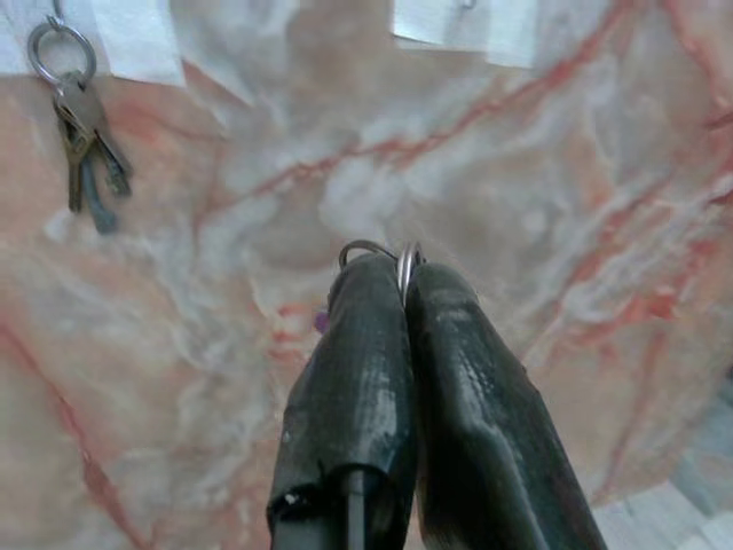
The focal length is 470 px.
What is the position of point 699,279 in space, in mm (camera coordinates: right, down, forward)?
(369, 18, 503)

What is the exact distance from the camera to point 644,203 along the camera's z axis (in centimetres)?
41.3

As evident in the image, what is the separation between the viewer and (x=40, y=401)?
30.7 centimetres

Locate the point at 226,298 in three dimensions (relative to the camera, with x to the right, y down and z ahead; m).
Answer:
(-0.092, 0.024, 0.314)

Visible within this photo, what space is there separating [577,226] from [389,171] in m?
0.190

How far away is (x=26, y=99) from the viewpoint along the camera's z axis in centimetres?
22.5

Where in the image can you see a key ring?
(407, 261)

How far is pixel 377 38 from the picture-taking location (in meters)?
0.267

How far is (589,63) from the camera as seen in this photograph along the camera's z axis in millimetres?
323

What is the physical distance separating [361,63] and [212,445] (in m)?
0.310

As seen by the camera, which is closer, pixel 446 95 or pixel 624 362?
pixel 446 95

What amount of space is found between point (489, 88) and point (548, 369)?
309 mm

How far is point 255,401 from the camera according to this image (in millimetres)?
369

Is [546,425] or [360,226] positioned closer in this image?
[546,425]

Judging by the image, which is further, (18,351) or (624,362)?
(624,362)

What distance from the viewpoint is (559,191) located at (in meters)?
0.371

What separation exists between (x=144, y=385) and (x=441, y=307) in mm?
315

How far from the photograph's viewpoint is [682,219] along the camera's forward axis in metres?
0.443
